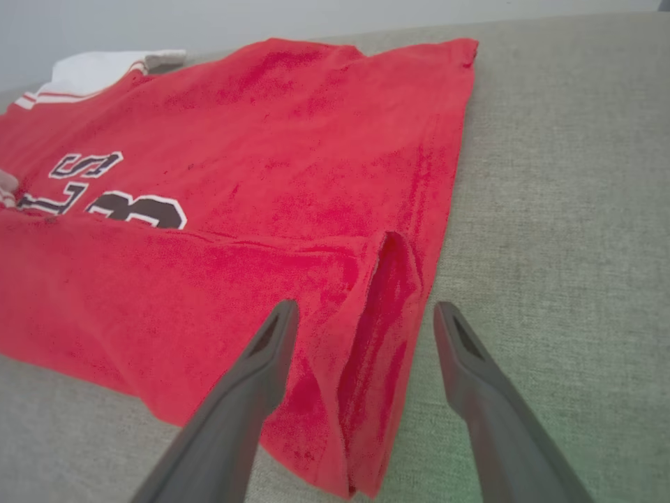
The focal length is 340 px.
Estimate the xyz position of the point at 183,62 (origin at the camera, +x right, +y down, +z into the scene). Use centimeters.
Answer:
(-13.8, -17.3, 32.1)

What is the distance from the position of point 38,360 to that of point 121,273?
63 mm

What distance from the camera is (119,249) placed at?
0.621ft

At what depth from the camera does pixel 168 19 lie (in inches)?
17.76

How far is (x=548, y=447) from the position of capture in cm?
5.9

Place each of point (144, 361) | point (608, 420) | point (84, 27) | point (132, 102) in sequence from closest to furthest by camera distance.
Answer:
point (608, 420) < point (144, 361) < point (132, 102) < point (84, 27)

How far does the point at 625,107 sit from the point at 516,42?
8.6cm

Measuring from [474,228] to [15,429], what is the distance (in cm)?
25.3

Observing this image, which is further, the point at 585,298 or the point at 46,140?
the point at 46,140

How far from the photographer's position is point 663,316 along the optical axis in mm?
121

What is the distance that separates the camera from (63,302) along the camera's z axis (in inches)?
7.27

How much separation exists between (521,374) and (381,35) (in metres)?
0.26

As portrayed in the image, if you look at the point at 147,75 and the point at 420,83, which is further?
the point at 147,75

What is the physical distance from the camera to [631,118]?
16.7cm

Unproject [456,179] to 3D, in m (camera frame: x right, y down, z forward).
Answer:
(0.062, -0.036, 0.170)

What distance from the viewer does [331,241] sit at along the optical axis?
0.16 metres

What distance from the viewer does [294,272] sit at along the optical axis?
15.5cm

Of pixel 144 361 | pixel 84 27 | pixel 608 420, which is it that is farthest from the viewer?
pixel 84 27

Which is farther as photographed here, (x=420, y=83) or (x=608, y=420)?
(x=420, y=83)

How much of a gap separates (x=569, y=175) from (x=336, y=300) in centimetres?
12.8

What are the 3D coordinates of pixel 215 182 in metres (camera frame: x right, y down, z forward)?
(-0.068, -0.039, 0.202)

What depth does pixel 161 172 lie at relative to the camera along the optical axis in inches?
8.79
